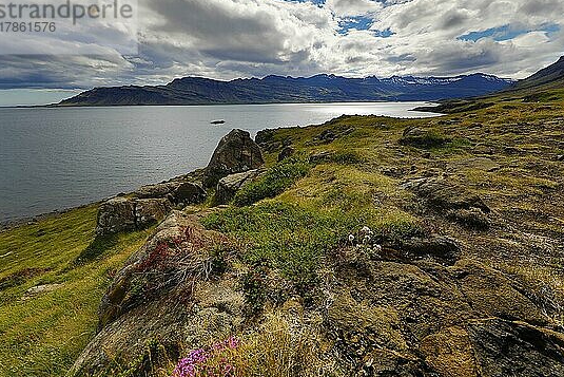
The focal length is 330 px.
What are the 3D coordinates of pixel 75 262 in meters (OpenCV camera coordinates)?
(-18.24, 6.54, 29.87)

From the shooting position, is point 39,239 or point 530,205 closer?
point 530,205

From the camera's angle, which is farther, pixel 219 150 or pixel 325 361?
pixel 219 150

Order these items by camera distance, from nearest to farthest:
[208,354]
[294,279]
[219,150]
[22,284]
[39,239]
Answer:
[208,354], [294,279], [22,284], [219,150], [39,239]

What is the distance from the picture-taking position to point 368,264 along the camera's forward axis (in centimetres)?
1046

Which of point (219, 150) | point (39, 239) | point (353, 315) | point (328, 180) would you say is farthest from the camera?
point (39, 239)

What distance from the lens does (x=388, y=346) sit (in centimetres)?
691

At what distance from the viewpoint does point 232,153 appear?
44712 millimetres

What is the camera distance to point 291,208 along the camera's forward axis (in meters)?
18.1

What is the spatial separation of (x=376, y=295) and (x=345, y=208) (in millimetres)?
8472

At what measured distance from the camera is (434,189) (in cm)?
1761

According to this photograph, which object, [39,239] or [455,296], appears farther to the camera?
[39,239]

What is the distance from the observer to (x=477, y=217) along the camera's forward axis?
14.5 m

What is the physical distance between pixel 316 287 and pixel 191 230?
256 inches

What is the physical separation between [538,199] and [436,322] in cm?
1464

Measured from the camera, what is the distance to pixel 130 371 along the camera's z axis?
24.1 ft

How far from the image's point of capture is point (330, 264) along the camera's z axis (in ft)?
36.3

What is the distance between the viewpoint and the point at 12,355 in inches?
603

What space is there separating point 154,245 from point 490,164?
88.0 feet

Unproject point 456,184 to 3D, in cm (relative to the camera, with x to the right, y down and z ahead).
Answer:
(1039, -25, 1906)

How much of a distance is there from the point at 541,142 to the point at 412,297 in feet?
135

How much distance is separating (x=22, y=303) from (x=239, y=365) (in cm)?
2350

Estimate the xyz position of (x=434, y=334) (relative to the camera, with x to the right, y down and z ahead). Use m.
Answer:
(3.40, 3.23, 7.16)
